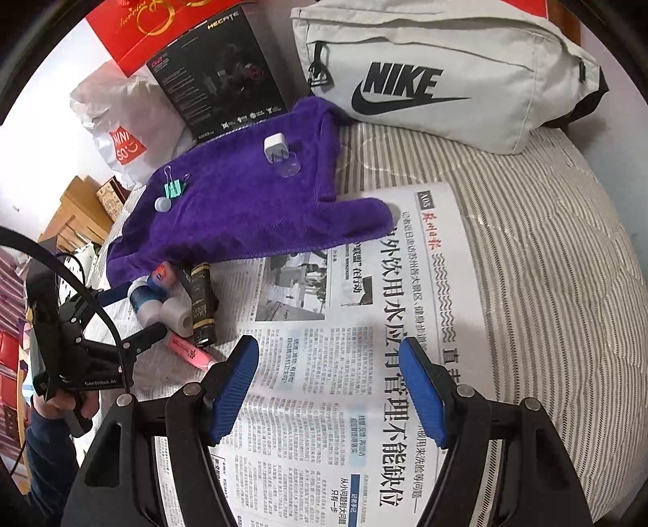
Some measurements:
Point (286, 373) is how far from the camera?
6.7 inches
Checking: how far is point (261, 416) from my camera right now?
6.1 inches
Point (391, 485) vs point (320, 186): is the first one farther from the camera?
no
